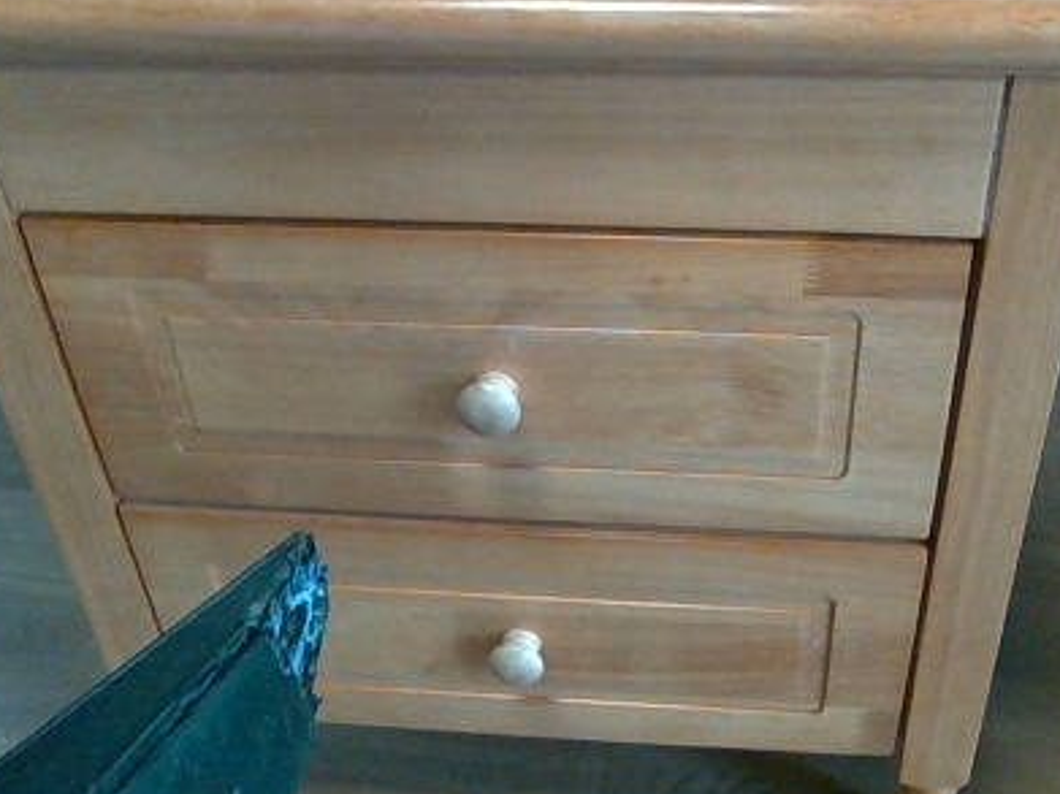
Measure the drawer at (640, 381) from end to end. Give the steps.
True span: about 36.3 cm
Opposite edges: (70, 366), (951, 390)
Span in the image = sqrt((951 - 70)^2 + (390 - 366)^2) = 881 px
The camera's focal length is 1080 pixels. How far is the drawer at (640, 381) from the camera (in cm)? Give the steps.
Distance = focal length * true span / span in the image = 1080 * 36.3 / 881 = 44.5 cm
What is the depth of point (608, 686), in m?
0.533
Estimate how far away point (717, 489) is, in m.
0.460
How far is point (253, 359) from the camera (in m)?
0.443
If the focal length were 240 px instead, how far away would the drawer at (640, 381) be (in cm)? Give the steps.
Distance = focal length * true span / span in the image = 240 * 36.3 / 881 = 9.9 cm
